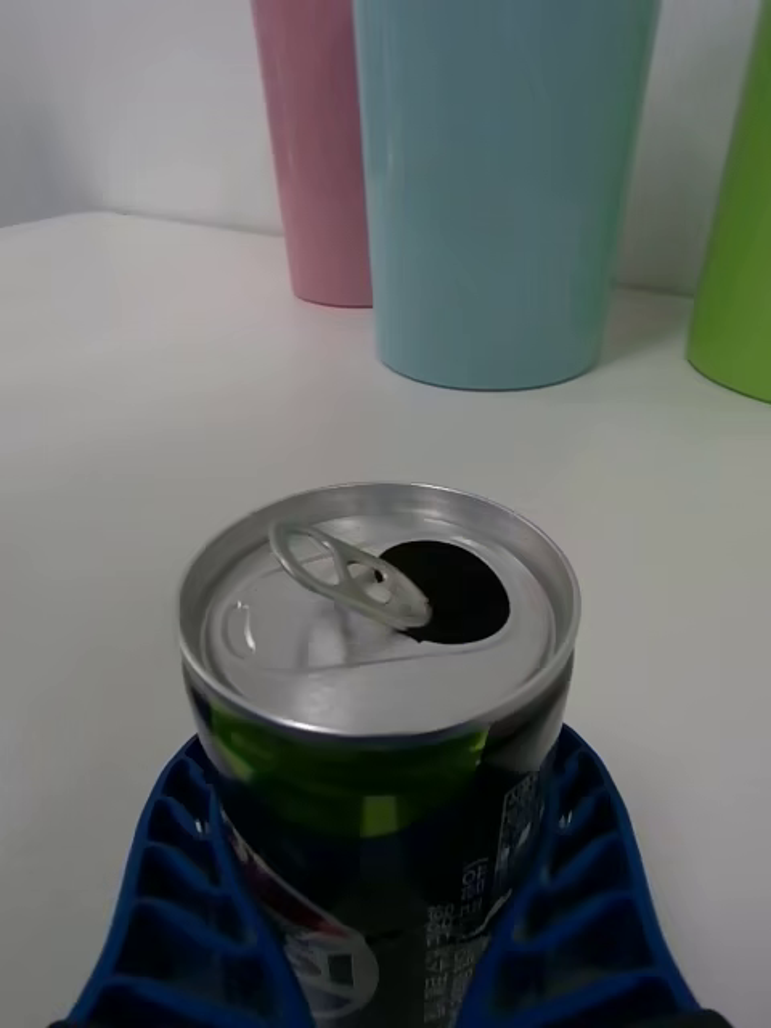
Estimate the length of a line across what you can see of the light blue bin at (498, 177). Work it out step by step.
True size ≈ 14.0 cm
Opposite edges: (367, 195), (625, 195)
Size in pixels = 625 − 367 = 258 px
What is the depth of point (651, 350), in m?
0.415
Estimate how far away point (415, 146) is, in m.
0.310
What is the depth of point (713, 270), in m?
0.353
